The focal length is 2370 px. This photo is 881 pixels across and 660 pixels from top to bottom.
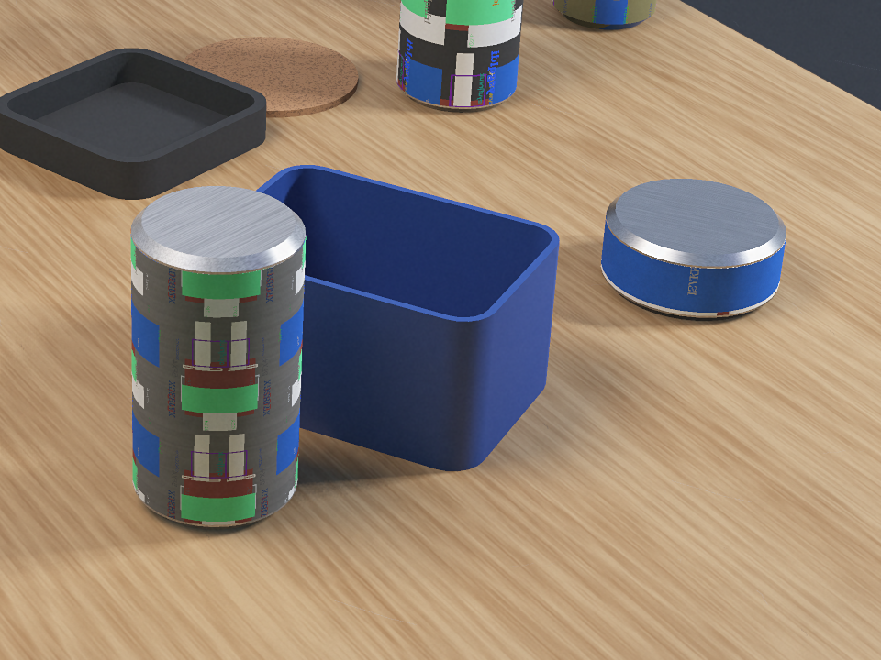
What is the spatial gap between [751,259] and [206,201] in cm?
29.2

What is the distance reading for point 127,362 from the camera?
1.038 m

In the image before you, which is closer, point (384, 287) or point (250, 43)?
point (384, 287)

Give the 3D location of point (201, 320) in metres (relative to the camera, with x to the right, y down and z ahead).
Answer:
(-0.089, -0.004, 0.881)

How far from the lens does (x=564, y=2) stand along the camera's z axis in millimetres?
1390

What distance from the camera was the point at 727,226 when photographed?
1.107 meters

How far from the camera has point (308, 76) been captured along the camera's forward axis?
4.265 feet

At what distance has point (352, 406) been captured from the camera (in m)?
0.983

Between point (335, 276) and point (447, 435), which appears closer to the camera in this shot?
point (447, 435)

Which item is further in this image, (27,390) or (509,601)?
(27,390)

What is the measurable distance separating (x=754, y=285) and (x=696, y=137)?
7.69 inches

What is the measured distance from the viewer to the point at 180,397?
0.900 meters

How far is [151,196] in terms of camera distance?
1174 mm

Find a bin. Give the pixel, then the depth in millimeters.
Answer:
(406, 351), 959 millimeters

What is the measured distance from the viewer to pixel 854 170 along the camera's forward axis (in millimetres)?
1248

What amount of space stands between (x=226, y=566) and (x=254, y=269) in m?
0.121

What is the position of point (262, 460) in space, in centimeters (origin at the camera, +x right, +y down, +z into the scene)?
(-6.9, 5.1, 92.0)

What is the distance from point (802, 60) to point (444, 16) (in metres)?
1.728
